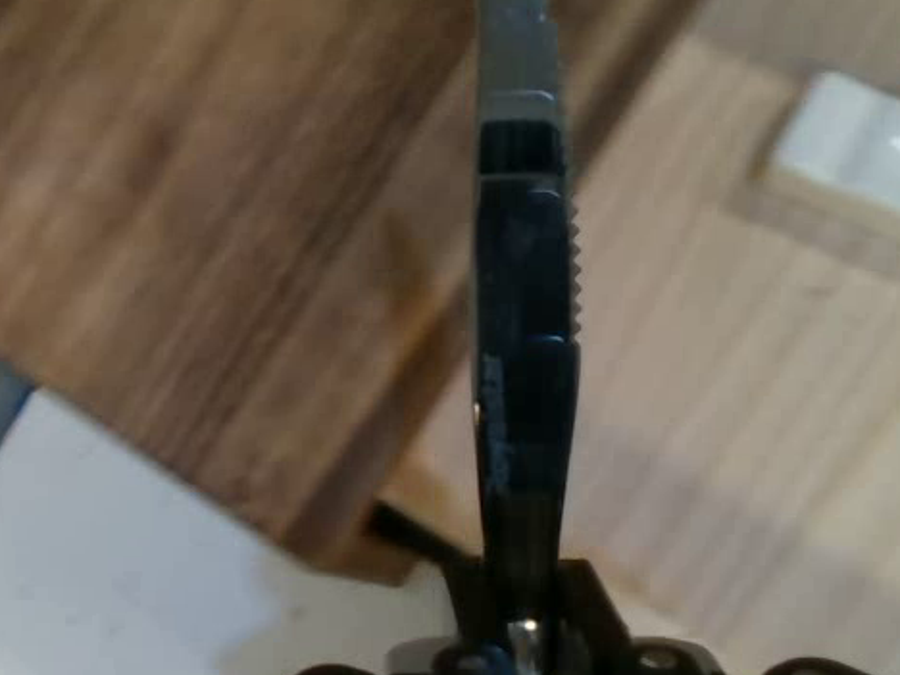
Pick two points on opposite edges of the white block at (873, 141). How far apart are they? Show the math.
Actual span ≈ 4.5 cm
Edge pixels: (843, 215), (892, 96)
Span in pixels = √((892 − 843)² + (215 − 96)²) = 129 px
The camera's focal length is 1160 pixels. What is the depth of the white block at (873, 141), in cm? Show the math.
Distance from the camera = focal length × actual span ÷ span in pixels = 1160 × 4.5 ÷ 129 = 40.5 cm
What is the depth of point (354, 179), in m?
0.365
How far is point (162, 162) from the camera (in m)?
0.384
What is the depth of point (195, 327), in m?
0.371
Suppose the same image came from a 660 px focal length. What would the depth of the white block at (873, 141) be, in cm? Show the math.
Distance from the camera = focal length × actual span ÷ span in pixels = 660 × 4.5 ÷ 129 = 23.0 cm
